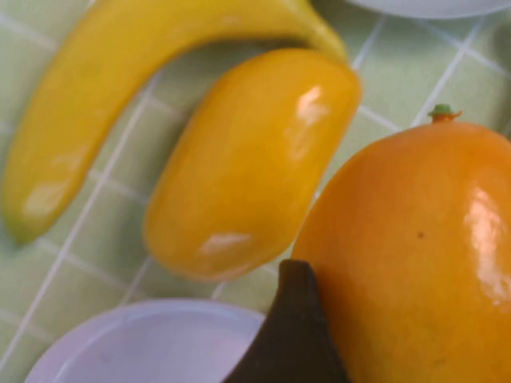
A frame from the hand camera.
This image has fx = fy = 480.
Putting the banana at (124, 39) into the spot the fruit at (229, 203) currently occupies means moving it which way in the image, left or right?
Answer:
right
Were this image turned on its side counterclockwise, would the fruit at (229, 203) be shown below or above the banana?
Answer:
above
